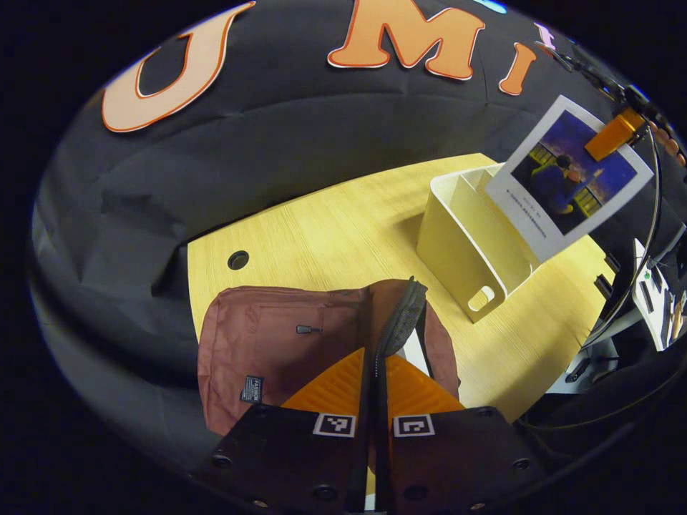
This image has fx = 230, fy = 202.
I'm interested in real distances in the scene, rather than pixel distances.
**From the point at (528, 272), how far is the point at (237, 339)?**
48.1 centimetres

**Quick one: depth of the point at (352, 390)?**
9.1 centimetres

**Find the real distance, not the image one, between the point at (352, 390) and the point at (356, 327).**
24.3 centimetres

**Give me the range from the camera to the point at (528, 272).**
29.1 centimetres

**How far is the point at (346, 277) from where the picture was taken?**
46.1 centimetres

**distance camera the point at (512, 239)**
30.7 centimetres

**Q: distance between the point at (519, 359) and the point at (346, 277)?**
41.6 centimetres

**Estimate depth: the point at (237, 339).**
29.7 centimetres

